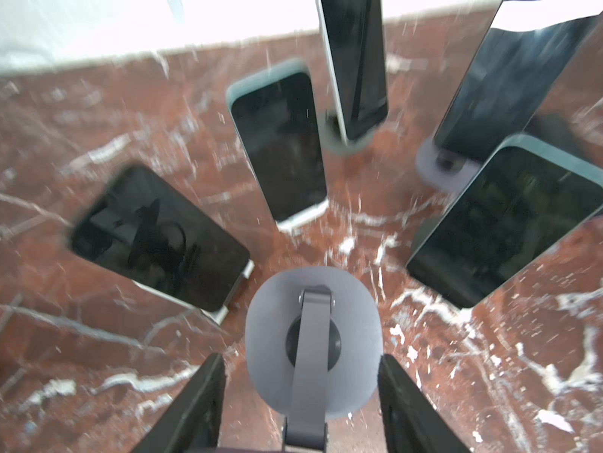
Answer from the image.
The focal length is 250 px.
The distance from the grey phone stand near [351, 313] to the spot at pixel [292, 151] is 15 centimeters.
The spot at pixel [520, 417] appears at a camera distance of 24 centimeters.
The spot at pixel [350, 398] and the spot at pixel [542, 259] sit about 29 centimeters from each other.
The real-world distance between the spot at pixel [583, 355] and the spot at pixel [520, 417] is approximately 9 centimeters.
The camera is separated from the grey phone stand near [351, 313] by 15 centimeters.
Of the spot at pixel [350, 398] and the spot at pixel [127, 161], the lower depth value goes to the spot at pixel [350, 398].
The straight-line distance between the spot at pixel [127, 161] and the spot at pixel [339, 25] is 32 centimeters.
